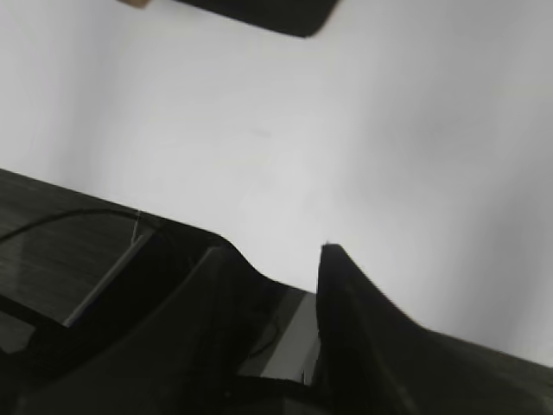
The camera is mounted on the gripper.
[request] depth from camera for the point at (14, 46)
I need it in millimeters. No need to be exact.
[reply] 385
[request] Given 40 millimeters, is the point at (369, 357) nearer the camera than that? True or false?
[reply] false
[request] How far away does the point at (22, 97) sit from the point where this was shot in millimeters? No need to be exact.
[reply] 389
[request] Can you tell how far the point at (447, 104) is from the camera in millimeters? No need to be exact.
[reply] 287
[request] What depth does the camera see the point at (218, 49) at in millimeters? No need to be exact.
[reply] 329
